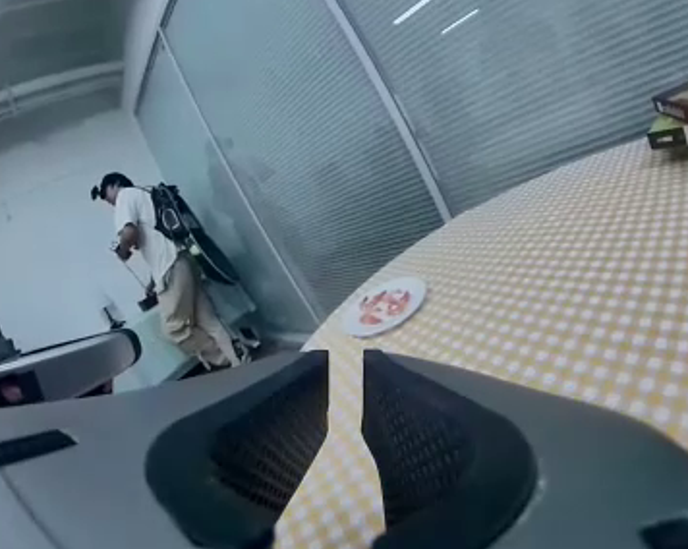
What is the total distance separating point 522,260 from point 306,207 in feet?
3.65

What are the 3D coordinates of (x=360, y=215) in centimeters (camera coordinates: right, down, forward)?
(6.9, -24.4, 120.3)

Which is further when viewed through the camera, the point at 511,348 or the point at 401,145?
the point at 401,145

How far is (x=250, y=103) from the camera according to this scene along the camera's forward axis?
1191 mm

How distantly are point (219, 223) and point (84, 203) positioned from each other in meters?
1.34

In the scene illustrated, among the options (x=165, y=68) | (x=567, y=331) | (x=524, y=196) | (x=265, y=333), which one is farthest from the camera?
(x=265, y=333)

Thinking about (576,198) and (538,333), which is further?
(576,198)

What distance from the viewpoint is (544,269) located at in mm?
347

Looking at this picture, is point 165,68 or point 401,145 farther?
point 165,68

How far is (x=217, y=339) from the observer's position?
76.73 inches

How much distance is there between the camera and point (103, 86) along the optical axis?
1762mm

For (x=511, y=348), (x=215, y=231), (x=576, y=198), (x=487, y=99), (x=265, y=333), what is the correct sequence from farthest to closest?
1. (x=265, y=333)
2. (x=215, y=231)
3. (x=487, y=99)
4. (x=576, y=198)
5. (x=511, y=348)

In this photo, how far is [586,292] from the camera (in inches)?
10.69

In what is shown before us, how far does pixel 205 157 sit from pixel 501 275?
183.6 cm

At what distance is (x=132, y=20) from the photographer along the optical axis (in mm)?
1331

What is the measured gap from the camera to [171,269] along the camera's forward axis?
1.73m

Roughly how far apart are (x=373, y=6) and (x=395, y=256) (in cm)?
93.6

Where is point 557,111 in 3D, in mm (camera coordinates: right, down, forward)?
(567, -399, 582)

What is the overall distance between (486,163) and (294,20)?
0.87 meters

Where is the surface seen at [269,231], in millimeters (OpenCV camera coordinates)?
(-436, -245, 1669)

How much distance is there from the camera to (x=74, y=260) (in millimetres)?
1953

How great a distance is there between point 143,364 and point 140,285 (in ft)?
2.53

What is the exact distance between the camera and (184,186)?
6.769 ft
